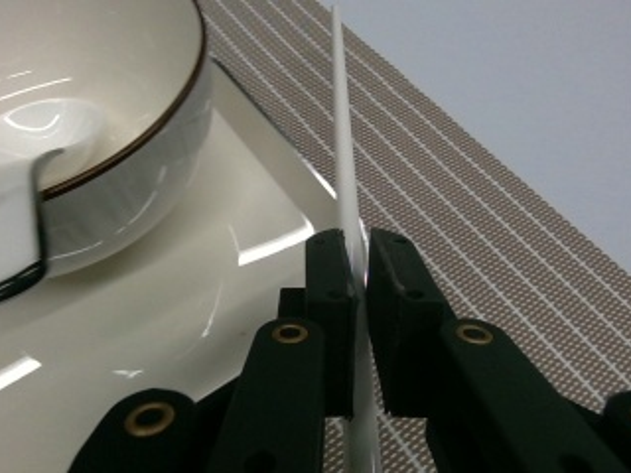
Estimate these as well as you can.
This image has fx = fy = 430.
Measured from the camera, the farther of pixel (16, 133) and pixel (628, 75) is pixel (628, 75).
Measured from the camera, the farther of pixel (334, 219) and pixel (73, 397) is pixel (334, 219).
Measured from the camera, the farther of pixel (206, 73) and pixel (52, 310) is pixel (52, 310).
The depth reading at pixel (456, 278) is 162 millimeters.
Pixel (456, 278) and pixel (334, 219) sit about 52 millimeters from each other.
